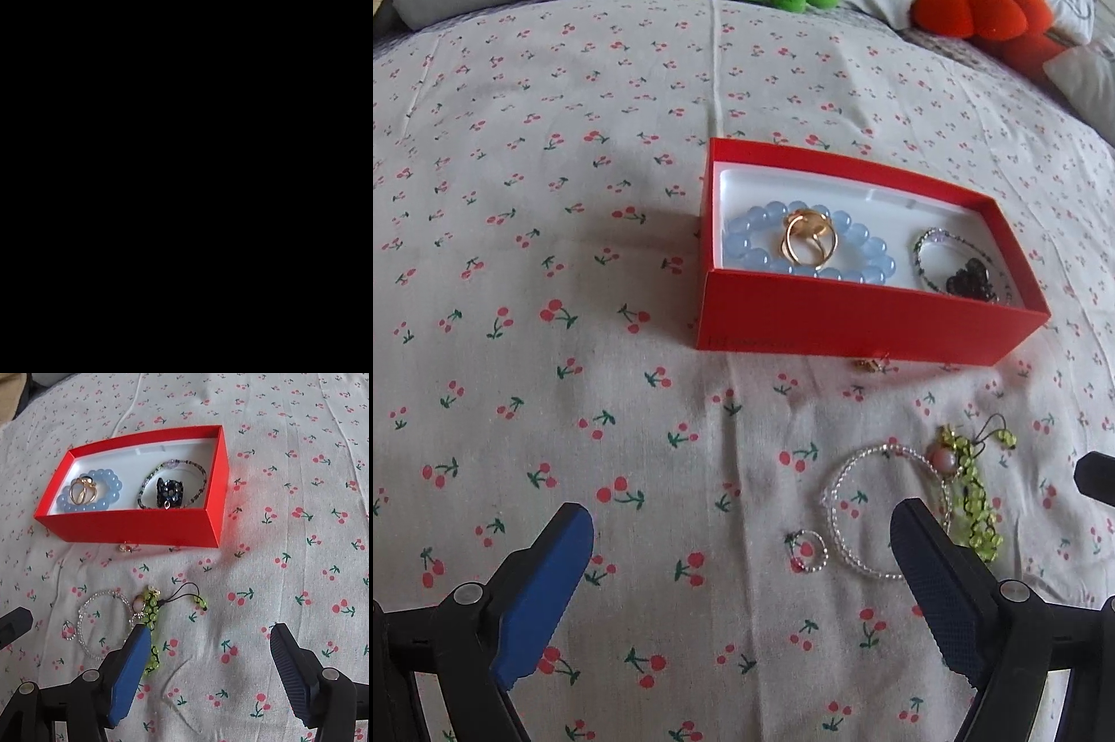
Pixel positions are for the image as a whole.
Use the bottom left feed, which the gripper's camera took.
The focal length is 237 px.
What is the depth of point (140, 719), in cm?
15.0
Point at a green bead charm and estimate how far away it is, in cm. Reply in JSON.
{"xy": [152, 608], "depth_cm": 18.4}
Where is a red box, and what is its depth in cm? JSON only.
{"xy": [141, 529], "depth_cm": 18.4}
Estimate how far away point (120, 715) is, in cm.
6.6
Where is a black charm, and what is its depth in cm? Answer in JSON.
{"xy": [169, 492], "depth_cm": 17.4}
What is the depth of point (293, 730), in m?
0.13
